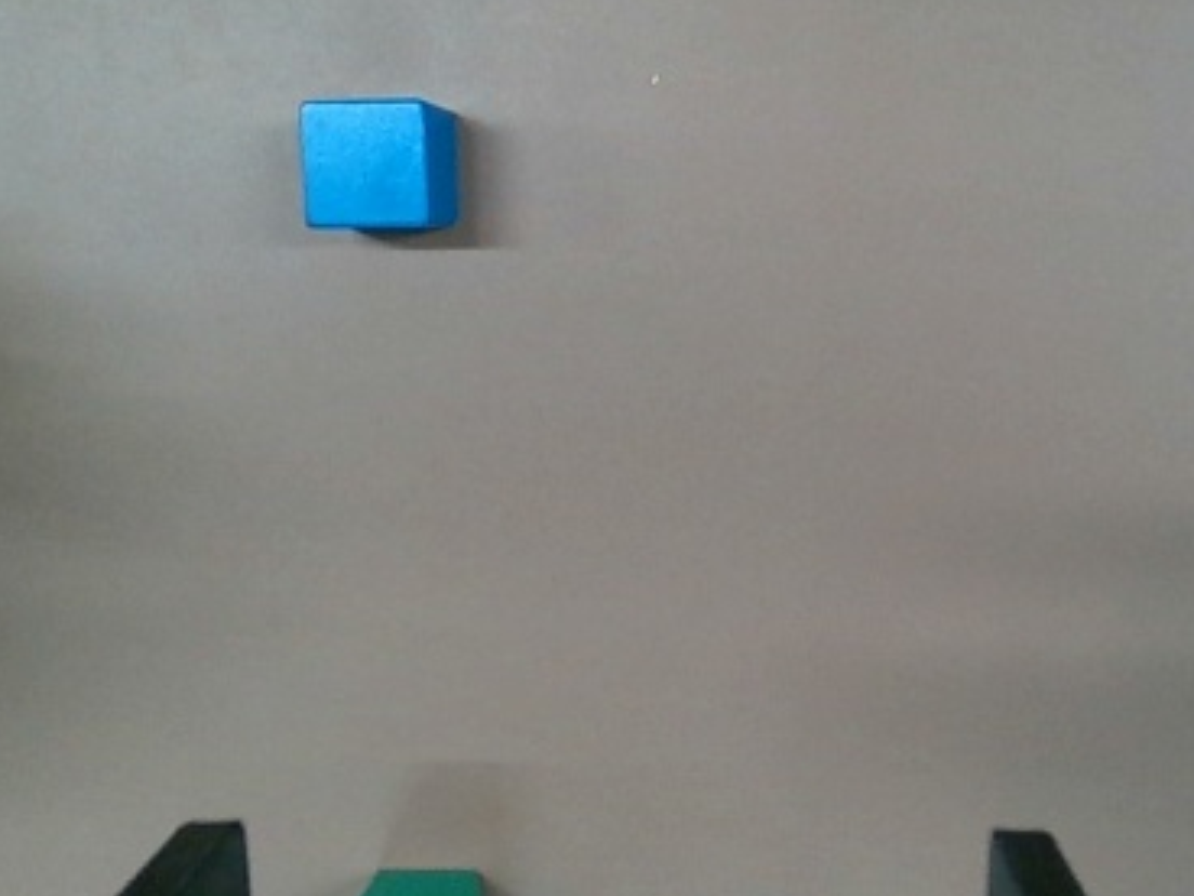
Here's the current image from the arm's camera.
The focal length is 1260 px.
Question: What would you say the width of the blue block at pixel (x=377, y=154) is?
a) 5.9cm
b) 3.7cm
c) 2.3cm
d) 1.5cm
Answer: a

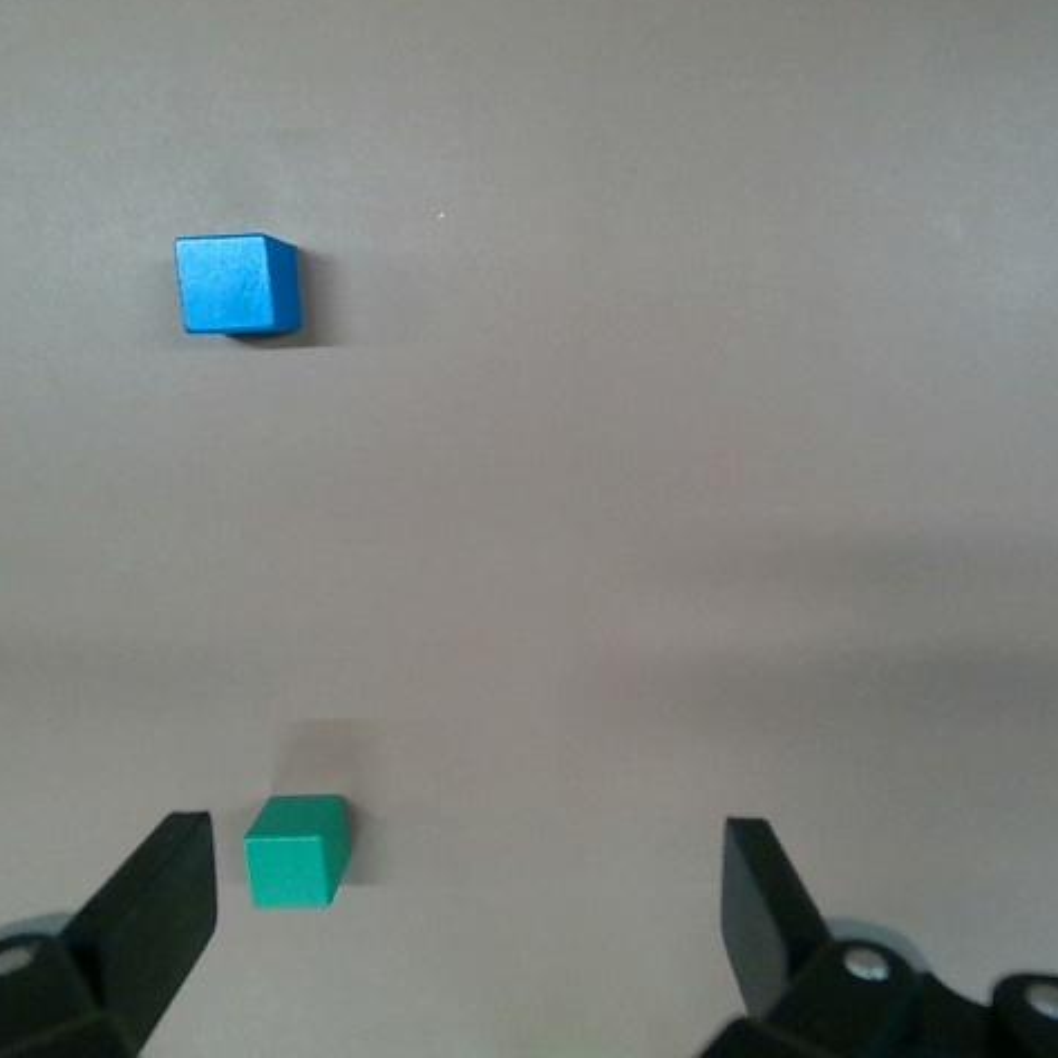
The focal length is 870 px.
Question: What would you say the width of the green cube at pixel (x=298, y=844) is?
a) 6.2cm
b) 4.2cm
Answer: a

